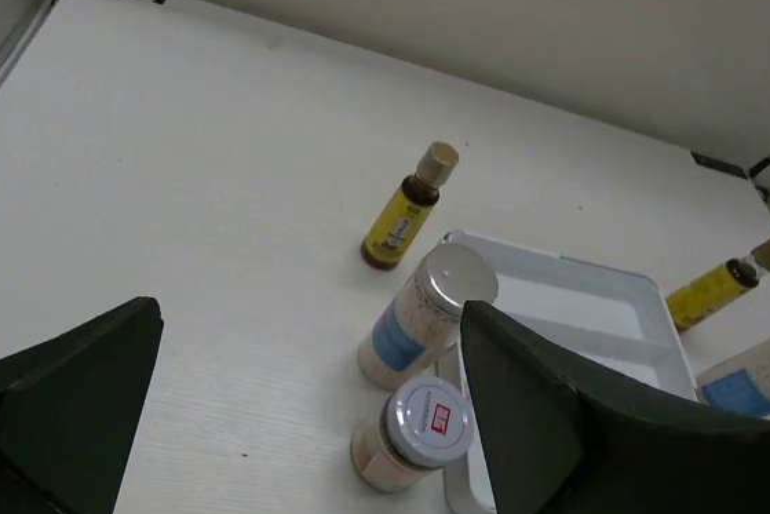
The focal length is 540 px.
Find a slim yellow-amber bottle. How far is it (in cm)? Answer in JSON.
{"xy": [407, 211], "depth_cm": 49.3}
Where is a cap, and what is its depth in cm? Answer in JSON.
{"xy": [430, 427], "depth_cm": 37.0}
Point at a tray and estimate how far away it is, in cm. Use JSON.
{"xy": [605, 313], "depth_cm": 61.1}
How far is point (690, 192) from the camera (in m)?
0.82
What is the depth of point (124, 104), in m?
0.59
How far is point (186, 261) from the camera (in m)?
0.50
